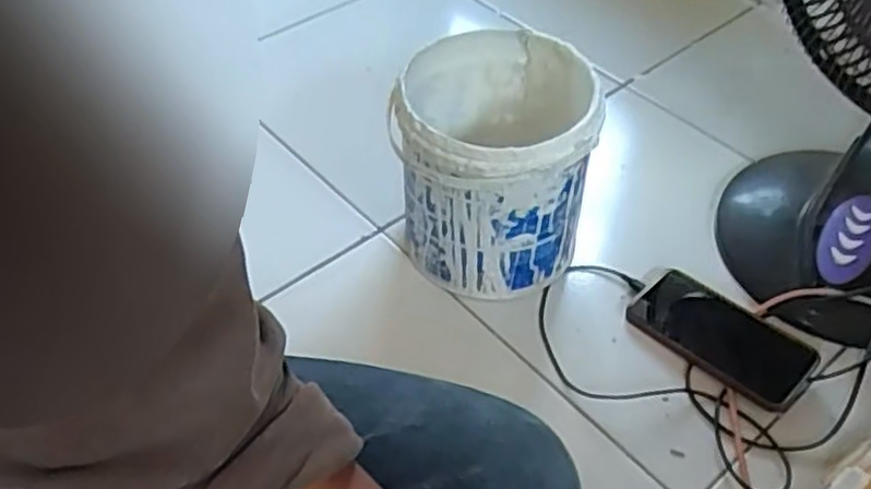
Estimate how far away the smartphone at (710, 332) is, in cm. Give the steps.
Edges: (641, 291), (805, 390)
Real size across the line of sight: about 17.9 cm
Apparent size = sqrt((805 - 641)^2 + (390 - 291)^2) = 192 px
Focal length: about 760 px
Depth = focal length * real size / apparent size = 760 * 17.9 / 192 = 70.9 cm
